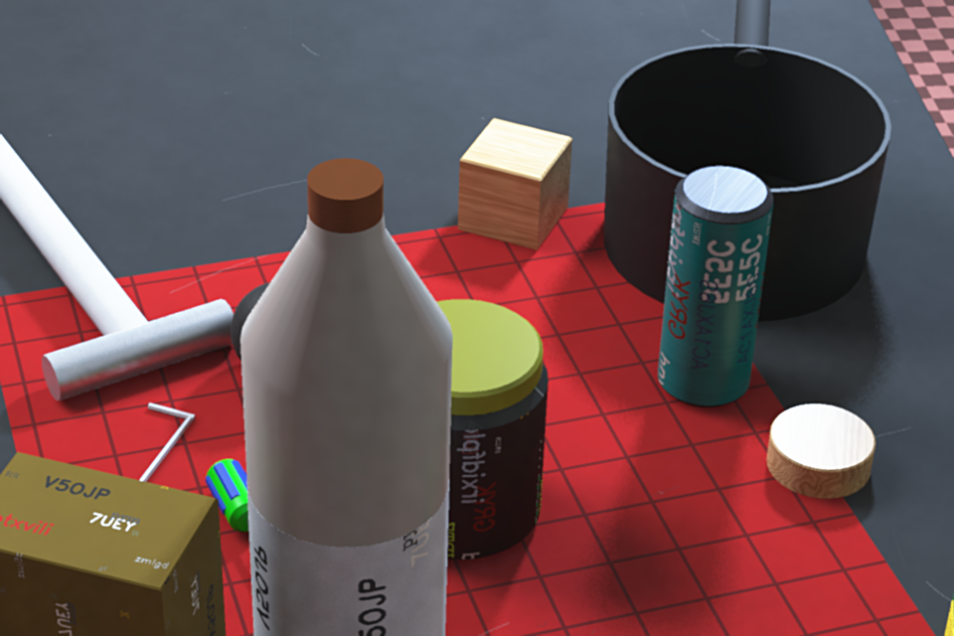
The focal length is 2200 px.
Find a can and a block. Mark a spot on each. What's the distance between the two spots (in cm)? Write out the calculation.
Can: at (714, 285), depth ≈ 119.9 cm
Block: at (514, 184), depth ≈ 135.2 cm
Gap across the image ≈ 12.4 cm
Depth gap = 135.2 − 119.9 = 15.3 cm
Total distance = √(gap across the image² + depth gap²) = √(12.4² + 15.3²) = 19.7 cm
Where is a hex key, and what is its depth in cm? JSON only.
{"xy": [173, 440], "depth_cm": 121.4}
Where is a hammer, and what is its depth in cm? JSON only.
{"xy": [102, 300], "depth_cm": 128.0}
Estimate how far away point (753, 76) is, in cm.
140.7
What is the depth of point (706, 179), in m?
1.200
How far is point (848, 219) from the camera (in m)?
1.300
